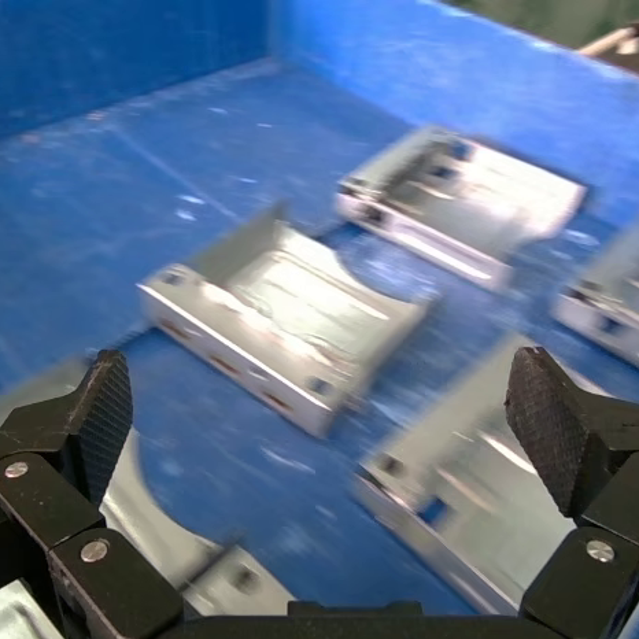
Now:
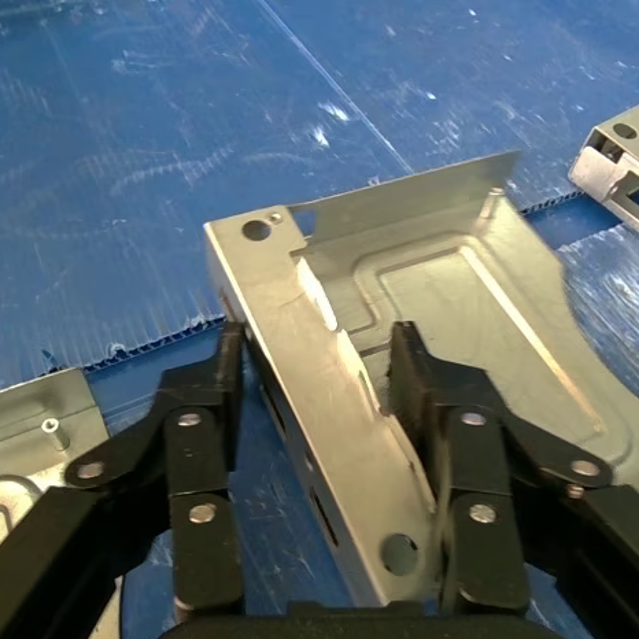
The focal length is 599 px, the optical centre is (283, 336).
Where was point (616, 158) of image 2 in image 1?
[357, 197]
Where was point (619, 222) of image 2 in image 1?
[369, 233]
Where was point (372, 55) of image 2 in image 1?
[206, 161]
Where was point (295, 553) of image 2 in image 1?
[225, 423]
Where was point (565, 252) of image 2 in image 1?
[341, 253]
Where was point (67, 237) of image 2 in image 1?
[41, 300]
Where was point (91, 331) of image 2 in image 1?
[75, 345]
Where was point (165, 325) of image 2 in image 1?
[119, 334]
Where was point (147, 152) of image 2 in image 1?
[76, 243]
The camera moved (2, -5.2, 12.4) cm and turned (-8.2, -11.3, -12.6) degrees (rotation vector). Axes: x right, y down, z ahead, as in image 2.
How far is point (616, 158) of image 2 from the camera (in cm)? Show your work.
In image 1: (357, 197)
Lens distortion: small
With the camera's turn undone = (357, 197) rotated by (8.2, 11.3, 12.6) degrees = (529, 129)
Disparity in x = 529 − 616 = -87 px
Pixels from centre = 529 − 283 = 246 px
Depth = (focal length × move right − pixels from centre × move ahead) / disparity = (599 × 2 − 246 × 12.4) / (-87) = (1198 − 3050.4) / (-87) = -1852.4 / (-87) = 21.3 cm
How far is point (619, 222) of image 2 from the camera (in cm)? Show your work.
In image 1: (369, 233)
Lens distortion: small
With the camera's turn undone = (369, 233) rotated by (8.2, 11.3, 12.6) degrees = (532, 171)
Disparity in x = 532 − 619 = -87 px
Pixels from centre = 532 − 283 = 249 px
Depth = (focal length × move right − pixels from centre × move ahead) / disparity = (599 × 2 − 249 × 12.4) / (-87) = (1198 − 3087.6) / (-87) = -1889.6 / (-87) = 21.7 cm
